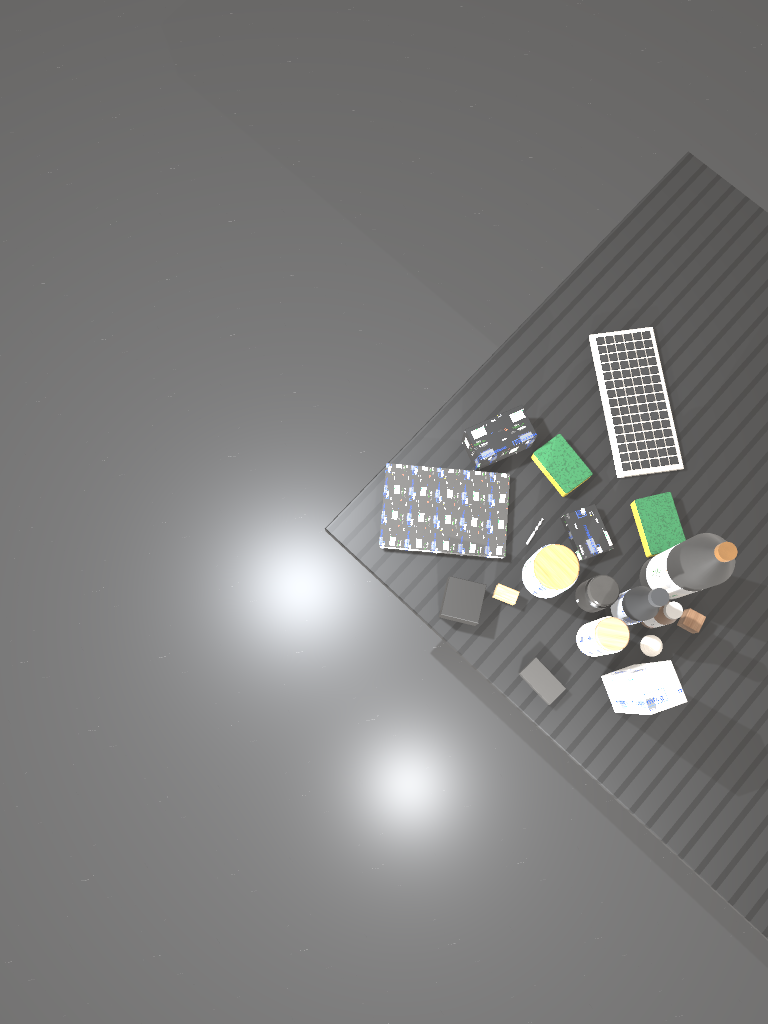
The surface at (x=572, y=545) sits 1.62 m from the camera.
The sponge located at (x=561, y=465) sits 1.63 m from the camera.
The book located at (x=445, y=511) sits 1.62 m from the camera.
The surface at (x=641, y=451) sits 1.65 m from the camera.
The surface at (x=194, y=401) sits 2.64 m from the camera.
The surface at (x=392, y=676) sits 2.46 m from the camera.
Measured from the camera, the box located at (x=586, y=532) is 1.60 m away.
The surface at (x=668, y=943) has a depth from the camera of 2.31 m.
